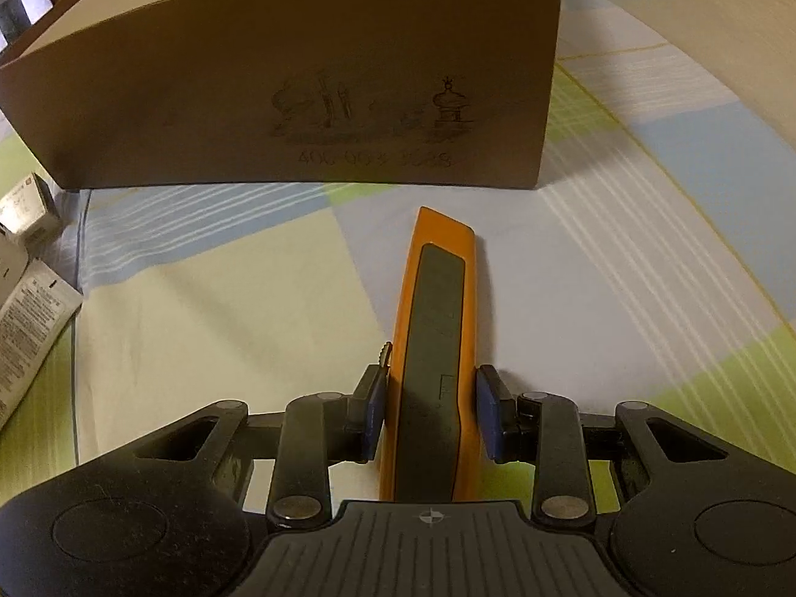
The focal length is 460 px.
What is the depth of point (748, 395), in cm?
15.8
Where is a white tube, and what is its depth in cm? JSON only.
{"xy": [43, 303], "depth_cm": 19.9}
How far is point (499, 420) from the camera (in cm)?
10.1
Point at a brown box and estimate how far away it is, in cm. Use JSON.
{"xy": [365, 27], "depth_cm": 15.3}
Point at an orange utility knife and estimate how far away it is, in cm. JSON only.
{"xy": [430, 454], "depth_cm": 12.3}
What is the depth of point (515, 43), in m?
0.152
